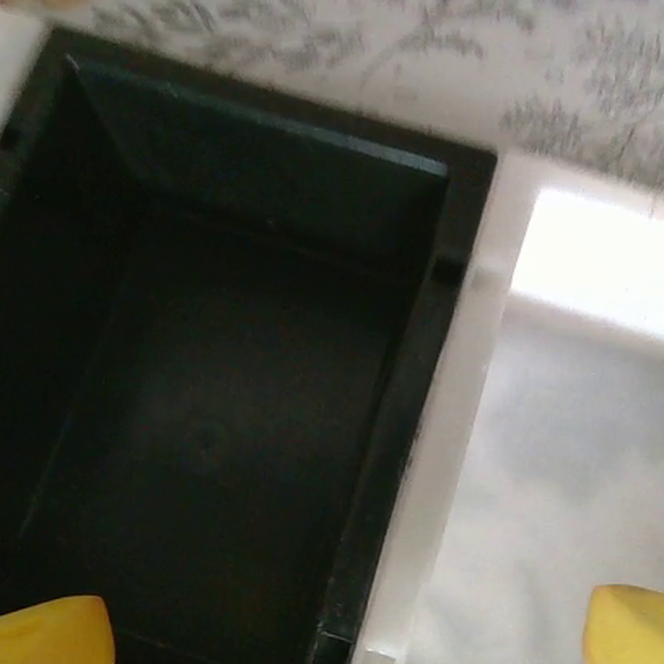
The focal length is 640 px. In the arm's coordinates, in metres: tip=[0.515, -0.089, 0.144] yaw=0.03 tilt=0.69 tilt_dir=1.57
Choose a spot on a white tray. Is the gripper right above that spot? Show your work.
White tray: at (624, 489)
Where the gripper would land: (342, 600)
Gap right in the picture ≈ 0.098 m
Gap up in the picture ≈ 0.029 m
Picture right, in the arm's axes = (cos(yaw), sin(yaw)) = (cos(0.03), sin(0.03)) = (1.000, 0.030)
Picture up, in the arm's axes = (-sin(yaw), cos(yaw)) = (-0.030, 1.000)
Move = gap right × picture right + gap up × picture up = 0.098 × (1.000, 0.030) + 0.029 × (-0.030, 1.000) = (0.097, 0.032) m
Target = tip + move = (0.515, -0.089) + (0.097, 0.032) = (0.612, -0.057) m
Distance to move = √(0.097² + 0.032²) = 0.102 m
Lined up (within 0.02 m)? 0.102 ≥ 0.02, so no
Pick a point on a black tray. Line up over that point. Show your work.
Black tray: at (217, 407)
Where the gripper would land: (342, 600)
Gap right in the picture ≈ -0.041 m
Gap up in the picture ≈ 0.058 m
Picture right, in the arm's axes = (cos(yaw), sin(yaw)) = (cos(0.03), sin(0.03)) = (1.000, 0.030)
Picture up, in the arm's axes = (-sin(yaw), cos(yaw)) = (-0.030, 1.000)
Move = gap right × picture right + gap up × picture up = -0.041 × (1.000, 0.030) + 0.058 × (-0.030, 1.000) = (-0.043, 0.057) m
Target = tip + move = (0.515, -0.089) + (-0.043, 0.057) = (0.472, -0.032) m
Distance to move = √((-0.043)² + 0.057²) = 0.071 m
Lined up before moving (within 0.02 m)? 0.071 ≥ 0.02, so no
